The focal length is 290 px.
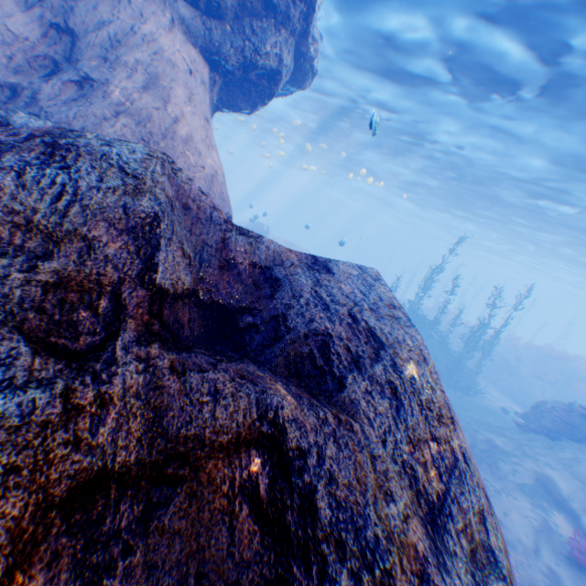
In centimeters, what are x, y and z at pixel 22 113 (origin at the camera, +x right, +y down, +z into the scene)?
(-313, -207, 339)

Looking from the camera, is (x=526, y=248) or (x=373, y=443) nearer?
(x=373, y=443)

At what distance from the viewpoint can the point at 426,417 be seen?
7.25ft

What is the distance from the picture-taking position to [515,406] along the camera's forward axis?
19891 millimetres

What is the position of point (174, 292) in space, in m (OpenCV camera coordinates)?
(-0.85, 0.00, 2.10)

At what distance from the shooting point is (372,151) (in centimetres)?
2378

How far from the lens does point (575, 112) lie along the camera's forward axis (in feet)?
33.8

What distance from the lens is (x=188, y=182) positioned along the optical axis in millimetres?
2973

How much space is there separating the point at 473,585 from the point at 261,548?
1303mm

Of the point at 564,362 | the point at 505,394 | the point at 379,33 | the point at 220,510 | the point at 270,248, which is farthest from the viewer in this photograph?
the point at 564,362

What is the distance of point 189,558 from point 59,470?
0.73m

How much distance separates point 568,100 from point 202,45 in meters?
11.8

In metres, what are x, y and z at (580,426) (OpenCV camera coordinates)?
(11.70, 5.43, 11.94)

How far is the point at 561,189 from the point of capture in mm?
16266

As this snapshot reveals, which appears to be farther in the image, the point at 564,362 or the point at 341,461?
the point at 564,362

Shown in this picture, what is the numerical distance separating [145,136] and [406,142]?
18.1m

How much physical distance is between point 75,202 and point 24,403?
4.22ft

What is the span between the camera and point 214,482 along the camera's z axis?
150 cm

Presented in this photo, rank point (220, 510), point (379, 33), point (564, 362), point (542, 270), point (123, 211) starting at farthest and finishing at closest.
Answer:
point (542, 270)
point (564, 362)
point (379, 33)
point (123, 211)
point (220, 510)

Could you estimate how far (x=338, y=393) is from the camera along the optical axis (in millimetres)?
2127

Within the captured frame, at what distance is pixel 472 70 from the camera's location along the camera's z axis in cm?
1044

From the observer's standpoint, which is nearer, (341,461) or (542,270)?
(341,461)

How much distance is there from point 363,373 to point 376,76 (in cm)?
1561
